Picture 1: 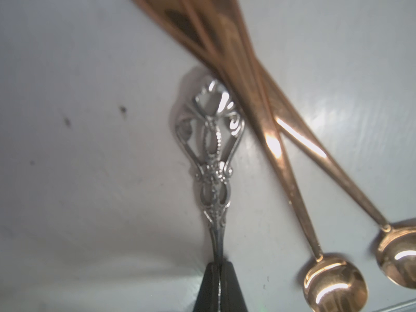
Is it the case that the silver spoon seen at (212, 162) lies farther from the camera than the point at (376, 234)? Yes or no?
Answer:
No
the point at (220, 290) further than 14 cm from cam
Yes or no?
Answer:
No
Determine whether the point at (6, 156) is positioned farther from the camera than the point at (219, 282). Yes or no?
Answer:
No
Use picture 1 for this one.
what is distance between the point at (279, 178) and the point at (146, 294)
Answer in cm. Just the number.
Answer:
9.7
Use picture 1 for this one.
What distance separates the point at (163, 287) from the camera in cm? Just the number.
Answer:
9.6
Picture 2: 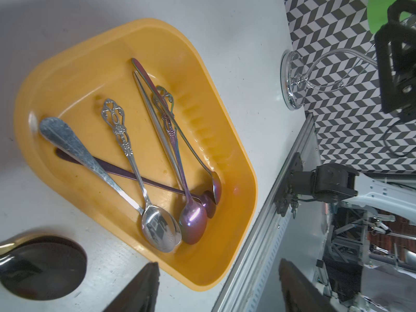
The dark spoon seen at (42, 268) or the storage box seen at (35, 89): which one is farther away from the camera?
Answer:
dark spoon
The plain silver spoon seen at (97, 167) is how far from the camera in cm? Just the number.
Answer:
17.1
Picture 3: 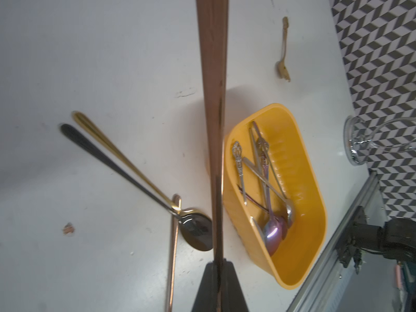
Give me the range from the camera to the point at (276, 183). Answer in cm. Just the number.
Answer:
34.6
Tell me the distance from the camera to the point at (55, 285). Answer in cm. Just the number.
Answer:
16.4
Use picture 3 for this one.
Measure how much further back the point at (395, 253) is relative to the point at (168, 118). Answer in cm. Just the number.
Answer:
11.4
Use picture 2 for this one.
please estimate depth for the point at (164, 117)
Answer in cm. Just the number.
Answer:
23.1
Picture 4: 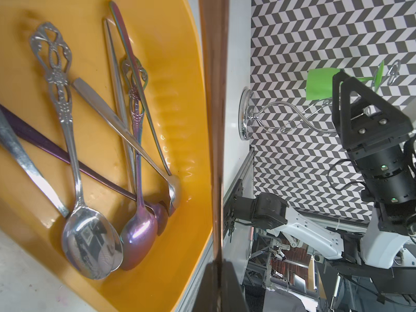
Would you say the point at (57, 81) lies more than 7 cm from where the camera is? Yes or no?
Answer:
Yes
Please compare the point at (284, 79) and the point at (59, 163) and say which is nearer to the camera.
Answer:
point at (59, 163)
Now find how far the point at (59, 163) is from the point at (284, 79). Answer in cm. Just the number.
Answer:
63.7
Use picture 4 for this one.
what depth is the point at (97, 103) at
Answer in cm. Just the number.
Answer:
15.2
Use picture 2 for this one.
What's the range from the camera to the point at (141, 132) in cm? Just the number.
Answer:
21.2
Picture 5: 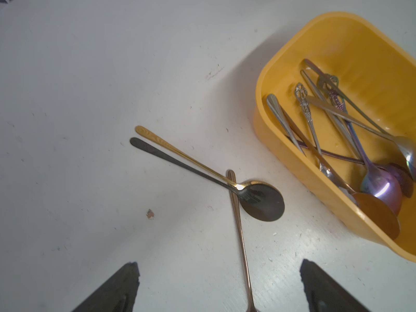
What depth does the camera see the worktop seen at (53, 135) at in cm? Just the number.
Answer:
24.9
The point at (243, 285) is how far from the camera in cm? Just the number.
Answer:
20.3
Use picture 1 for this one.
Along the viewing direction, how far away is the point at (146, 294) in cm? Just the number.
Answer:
9.7
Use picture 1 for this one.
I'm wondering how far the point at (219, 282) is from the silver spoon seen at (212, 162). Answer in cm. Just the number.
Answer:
5.1
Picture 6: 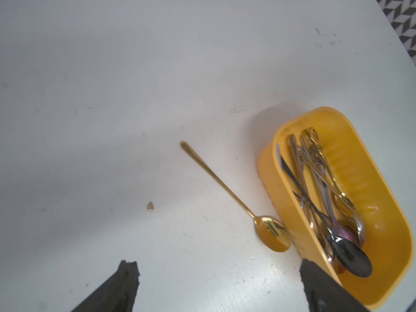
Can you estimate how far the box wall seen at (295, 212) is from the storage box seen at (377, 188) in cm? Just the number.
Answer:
16.9
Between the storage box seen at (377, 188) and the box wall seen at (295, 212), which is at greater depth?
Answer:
storage box
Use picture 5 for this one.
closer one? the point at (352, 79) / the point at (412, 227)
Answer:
point at (412, 227)
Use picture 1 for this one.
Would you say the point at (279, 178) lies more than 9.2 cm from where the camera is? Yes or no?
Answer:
No
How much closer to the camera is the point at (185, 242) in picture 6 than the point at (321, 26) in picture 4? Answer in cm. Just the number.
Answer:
27.7
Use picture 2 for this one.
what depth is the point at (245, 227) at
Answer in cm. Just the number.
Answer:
24.1
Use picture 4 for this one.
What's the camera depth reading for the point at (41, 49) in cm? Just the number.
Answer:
12.1
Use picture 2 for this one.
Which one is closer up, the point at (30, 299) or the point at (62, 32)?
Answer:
point at (30, 299)
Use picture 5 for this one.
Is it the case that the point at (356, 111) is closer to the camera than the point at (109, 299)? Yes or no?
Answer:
No
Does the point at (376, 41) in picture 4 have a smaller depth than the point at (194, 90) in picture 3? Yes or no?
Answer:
No
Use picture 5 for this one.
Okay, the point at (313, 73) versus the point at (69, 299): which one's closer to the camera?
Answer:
point at (69, 299)
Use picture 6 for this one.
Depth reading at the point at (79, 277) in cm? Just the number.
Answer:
19.5
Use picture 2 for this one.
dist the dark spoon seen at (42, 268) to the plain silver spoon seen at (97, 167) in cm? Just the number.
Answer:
8.5
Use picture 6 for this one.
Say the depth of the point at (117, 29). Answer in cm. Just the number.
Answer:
31.0
